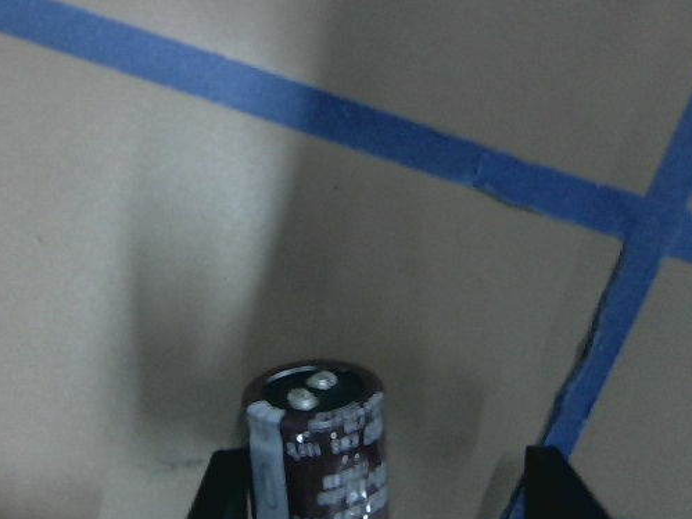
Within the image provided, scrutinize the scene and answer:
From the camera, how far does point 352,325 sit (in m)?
0.15

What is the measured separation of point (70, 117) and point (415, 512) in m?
0.12

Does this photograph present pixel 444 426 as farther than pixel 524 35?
Yes

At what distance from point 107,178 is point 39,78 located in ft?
0.08

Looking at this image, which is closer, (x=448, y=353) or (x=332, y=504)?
(x=332, y=504)

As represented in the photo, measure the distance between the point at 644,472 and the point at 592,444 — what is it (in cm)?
1.6

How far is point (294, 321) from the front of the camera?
0.15 m

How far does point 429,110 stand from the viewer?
0.451 feet

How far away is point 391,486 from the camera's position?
162mm

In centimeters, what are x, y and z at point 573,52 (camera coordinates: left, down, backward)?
(-4.8, -4.4, -13.5)

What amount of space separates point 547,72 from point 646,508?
0.11m

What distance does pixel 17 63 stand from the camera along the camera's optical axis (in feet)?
0.44

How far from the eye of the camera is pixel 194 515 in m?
0.12

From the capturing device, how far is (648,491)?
6.43 inches

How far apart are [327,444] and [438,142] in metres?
0.07

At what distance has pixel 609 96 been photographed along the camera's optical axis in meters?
0.14

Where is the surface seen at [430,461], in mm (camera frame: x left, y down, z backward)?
(-21, 50, -160)

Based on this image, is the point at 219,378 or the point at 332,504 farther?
the point at 219,378

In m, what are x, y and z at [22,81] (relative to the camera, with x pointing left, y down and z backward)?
(0.069, -0.038, -0.134)

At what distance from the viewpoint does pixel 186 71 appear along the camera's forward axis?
0.13 meters

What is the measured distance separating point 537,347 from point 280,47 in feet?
0.29
